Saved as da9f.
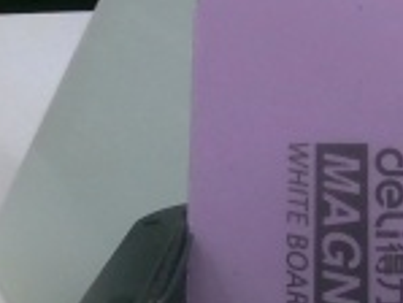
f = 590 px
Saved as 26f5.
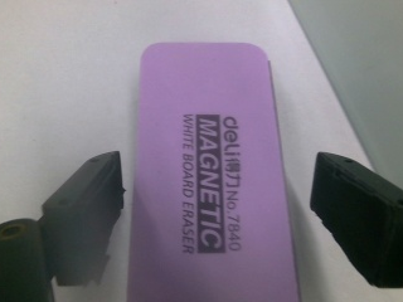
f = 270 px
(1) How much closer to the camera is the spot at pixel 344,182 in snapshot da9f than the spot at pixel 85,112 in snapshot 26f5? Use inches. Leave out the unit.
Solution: 1.5
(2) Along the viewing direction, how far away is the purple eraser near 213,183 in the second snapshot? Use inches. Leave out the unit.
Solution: 3.1
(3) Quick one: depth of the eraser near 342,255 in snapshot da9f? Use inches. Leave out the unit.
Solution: 3.3
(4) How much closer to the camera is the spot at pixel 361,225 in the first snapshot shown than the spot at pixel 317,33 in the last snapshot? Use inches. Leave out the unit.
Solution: 2.3
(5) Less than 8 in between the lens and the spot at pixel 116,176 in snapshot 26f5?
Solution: yes
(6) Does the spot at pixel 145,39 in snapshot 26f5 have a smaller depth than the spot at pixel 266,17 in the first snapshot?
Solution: no
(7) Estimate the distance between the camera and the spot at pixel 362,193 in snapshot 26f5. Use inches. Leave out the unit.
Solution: 2.8
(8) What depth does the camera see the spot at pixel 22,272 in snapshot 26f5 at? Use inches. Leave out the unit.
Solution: 1.9
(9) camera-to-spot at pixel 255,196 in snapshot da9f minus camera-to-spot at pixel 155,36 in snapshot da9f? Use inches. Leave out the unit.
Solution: -6.6
